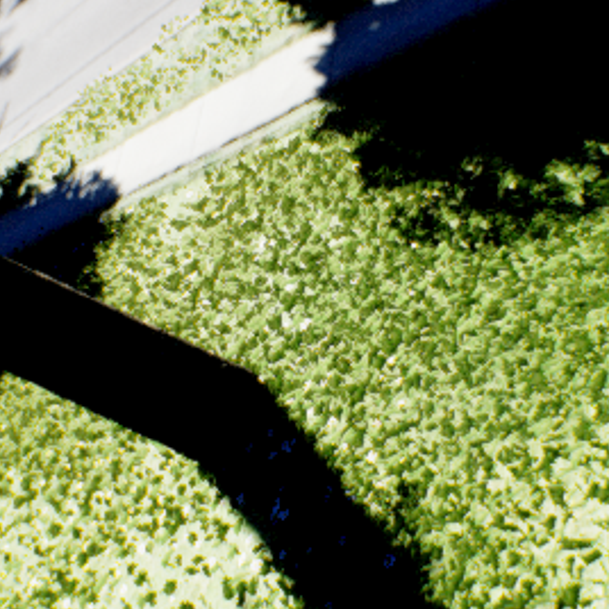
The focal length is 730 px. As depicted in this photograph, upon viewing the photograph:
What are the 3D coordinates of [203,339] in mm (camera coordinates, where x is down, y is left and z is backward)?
(327, 970, -6948)

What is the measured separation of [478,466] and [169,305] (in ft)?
14.3

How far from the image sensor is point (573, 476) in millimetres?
3939

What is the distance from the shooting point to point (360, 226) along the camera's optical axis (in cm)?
621

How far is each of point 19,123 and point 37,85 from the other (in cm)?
100

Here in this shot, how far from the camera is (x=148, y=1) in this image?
13089mm

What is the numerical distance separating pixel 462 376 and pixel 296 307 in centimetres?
193

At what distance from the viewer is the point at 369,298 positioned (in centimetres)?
570

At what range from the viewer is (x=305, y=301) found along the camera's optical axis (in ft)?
20.3

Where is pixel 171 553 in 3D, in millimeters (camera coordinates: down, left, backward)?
(1901, 1023, -5630)

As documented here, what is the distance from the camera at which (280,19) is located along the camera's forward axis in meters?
9.23

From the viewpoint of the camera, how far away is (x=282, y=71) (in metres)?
8.65

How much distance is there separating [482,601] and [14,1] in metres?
21.3

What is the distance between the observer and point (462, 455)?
4383mm

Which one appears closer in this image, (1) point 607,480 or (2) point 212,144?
(1) point 607,480

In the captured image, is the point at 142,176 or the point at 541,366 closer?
the point at 541,366

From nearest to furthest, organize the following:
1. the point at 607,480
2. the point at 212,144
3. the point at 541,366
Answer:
1. the point at 607,480
2. the point at 541,366
3. the point at 212,144

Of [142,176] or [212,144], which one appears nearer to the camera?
[212,144]

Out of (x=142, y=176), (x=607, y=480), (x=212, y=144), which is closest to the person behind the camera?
(x=607, y=480)

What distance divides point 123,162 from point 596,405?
8155 mm

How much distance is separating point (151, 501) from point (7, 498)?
2.49 m

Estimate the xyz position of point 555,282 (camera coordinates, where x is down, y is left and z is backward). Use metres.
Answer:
(-0.14, -1.59, -4.61)

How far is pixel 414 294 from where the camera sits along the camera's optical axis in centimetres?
546
